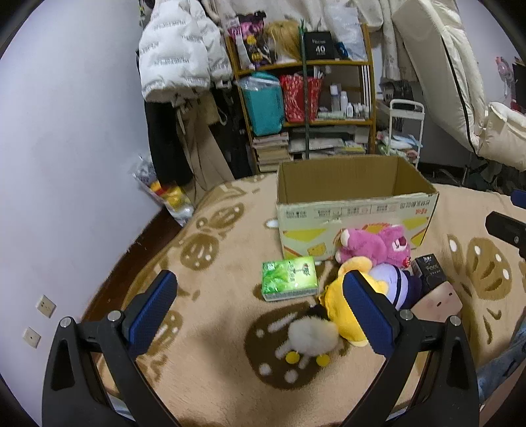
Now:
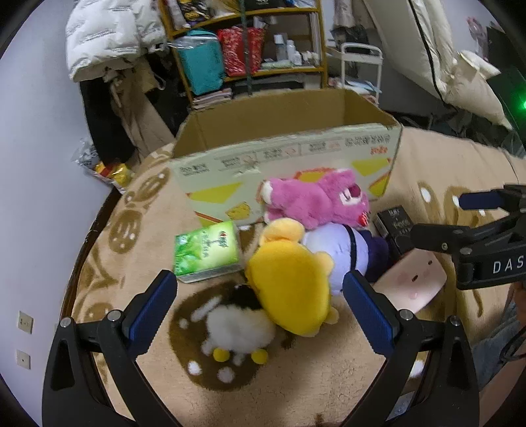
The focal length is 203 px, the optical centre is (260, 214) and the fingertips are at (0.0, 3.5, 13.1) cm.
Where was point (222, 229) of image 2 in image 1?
[305, 261]
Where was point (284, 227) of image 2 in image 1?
[361, 262]
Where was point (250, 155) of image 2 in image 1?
[338, 210]
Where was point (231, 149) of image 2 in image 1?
[327, 204]
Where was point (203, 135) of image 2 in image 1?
[284, 182]
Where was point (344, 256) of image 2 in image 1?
[393, 286]
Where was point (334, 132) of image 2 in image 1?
[393, 198]
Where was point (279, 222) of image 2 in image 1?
[358, 258]
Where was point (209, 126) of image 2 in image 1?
[291, 177]
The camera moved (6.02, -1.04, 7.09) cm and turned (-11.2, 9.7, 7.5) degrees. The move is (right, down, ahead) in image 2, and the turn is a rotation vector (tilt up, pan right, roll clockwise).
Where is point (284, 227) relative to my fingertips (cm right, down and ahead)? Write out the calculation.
Same point in image 1: (361, 262)
Lens distortion: too large to triangulate
Depth by eye ≈ 14.8 cm
Right of the camera = (x − centre x) × depth ÷ focal length = (284 − 260) × 14.8 ÷ 203 = 1.7 cm
Down from the camera = (y − centre y) × depth ÷ focal length = (227 − 214) × 14.8 ÷ 203 = 0.9 cm
From the fingertips = (right, down, depth) − fingertips = (1.7, 0.9, 14.8) − (0.0, 3.5, 13.1) = (1.7, -2.6, 1.7) cm
Is that point where the fingertips would close? no
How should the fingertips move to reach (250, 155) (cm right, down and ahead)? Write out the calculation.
Same point in image 1: (338, 210)
Lens distortion: too large to triangulate
Depth by eye ≈ 17.7 cm
Right of the camera ≈ -0.8 cm
Down from the camera ≈ -5.3 cm
From the fingertips = (right, down, depth) − fingertips = (-0.8, -5.3, 17.7) − (0.0, 3.5, 13.1) = (-0.8, -8.8, 4.6) cm
Is that point where the fingertips would close? no
